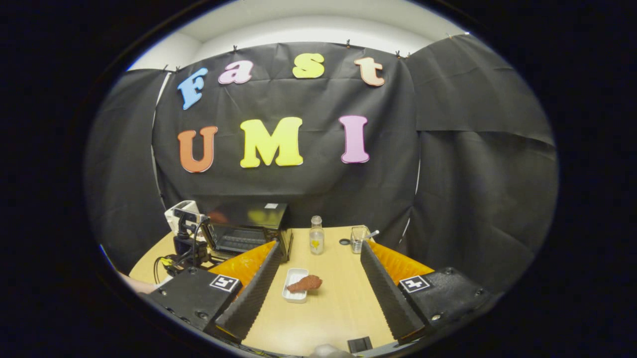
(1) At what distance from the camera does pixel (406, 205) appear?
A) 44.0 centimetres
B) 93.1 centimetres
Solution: B)
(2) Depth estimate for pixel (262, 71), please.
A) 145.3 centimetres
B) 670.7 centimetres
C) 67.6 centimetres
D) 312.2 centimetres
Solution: C)
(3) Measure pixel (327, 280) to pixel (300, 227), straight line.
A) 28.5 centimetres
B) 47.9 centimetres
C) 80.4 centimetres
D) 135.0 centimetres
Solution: B)
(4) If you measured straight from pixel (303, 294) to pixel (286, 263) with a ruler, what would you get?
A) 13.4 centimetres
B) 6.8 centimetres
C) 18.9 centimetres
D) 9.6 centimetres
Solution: C)
